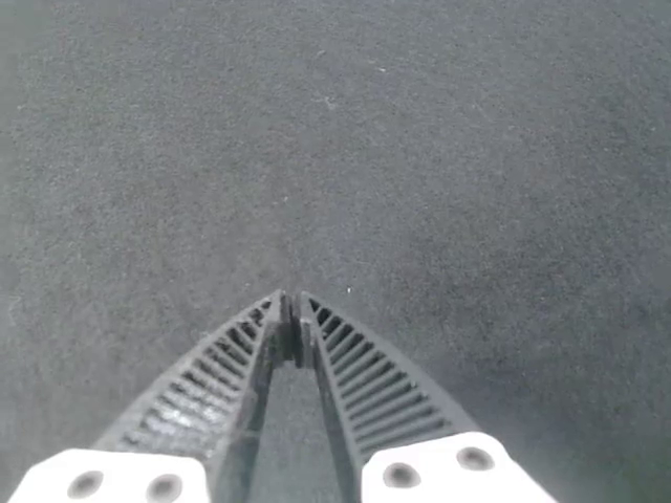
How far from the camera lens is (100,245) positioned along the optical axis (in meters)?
0.209

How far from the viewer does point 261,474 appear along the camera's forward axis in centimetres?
16.7

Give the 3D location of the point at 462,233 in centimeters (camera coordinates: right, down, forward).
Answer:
(5.1, -0.4, 18.2)

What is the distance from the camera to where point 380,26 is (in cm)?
22.1

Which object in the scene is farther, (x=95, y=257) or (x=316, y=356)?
(x=95, y=257)

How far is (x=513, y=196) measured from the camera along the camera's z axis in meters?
0.183

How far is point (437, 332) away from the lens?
17.1 centimetres

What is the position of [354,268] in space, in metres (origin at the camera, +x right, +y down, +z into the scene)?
(0.010, 0.009, 0.185)

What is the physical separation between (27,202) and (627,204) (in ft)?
0.834

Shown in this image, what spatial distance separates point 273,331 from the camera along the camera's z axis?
0.383ft

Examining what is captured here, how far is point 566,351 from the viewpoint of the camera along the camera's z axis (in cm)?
16.2

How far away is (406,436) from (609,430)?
10.5 cm

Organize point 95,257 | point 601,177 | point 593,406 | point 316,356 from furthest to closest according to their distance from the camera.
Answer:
point 95,257 → point 601,177 → point 593,406 → point 316,356

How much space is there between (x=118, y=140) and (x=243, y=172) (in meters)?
0.067

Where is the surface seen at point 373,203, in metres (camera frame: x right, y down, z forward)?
(0.018, -0.016, 0.192)

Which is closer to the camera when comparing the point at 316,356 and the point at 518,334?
the point at 316,356

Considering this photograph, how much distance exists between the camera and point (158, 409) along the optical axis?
8.8cm

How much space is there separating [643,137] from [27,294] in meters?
0.259

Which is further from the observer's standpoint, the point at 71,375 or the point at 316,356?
the point at 71,375

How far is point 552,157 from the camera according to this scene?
18.5cm

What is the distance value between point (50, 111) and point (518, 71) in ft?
0.728

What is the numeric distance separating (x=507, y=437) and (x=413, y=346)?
0.041 metres

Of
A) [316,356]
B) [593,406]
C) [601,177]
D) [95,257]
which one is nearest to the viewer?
[316,356]
